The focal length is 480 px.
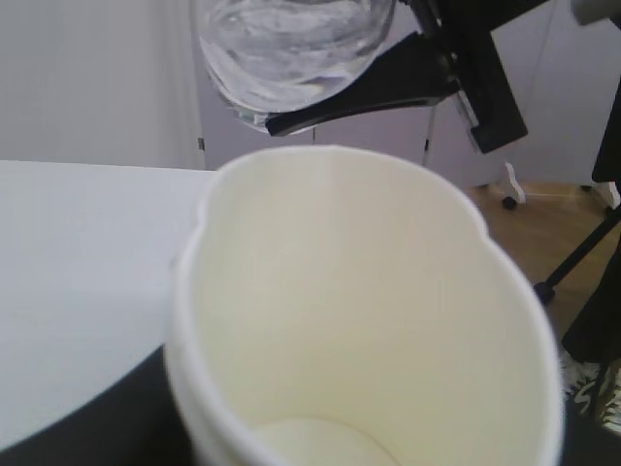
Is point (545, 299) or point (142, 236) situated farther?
point (545, 299)

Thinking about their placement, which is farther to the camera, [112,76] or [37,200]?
[112,76]

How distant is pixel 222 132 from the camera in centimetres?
147.1

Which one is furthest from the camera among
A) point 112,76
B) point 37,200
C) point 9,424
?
point 112,76

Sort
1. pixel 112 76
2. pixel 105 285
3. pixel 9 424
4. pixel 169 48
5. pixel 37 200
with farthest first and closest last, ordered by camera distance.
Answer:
pixel 169 48 → pixel 112 76 → pixel 37 200 → pixel 105 285 → pixel 9 424

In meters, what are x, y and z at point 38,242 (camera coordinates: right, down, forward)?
(-0.221, 0.020, 0.391)

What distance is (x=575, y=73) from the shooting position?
4.926 ft

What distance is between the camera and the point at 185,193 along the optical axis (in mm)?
468

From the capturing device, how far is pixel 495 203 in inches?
66.97

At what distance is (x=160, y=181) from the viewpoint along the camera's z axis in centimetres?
48.4

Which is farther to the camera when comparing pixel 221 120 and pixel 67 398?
pixel 221 120

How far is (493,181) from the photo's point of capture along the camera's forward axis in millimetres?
1701

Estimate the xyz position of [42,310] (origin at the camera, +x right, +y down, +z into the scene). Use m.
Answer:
(-0.184, 0.064, 0.329)

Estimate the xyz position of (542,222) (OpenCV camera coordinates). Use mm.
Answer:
(778, 19, 1615)

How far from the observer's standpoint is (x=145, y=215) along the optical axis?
432 mm

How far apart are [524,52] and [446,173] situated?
435mm

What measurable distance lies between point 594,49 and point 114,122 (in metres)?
1.390

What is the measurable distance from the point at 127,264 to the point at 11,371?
0.109 m

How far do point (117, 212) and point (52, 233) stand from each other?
5.5 centimetres

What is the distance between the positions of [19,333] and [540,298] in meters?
1.282

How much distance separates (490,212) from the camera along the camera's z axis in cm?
165.0

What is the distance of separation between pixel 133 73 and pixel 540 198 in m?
1.434

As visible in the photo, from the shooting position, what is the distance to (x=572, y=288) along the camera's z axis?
1.352 m
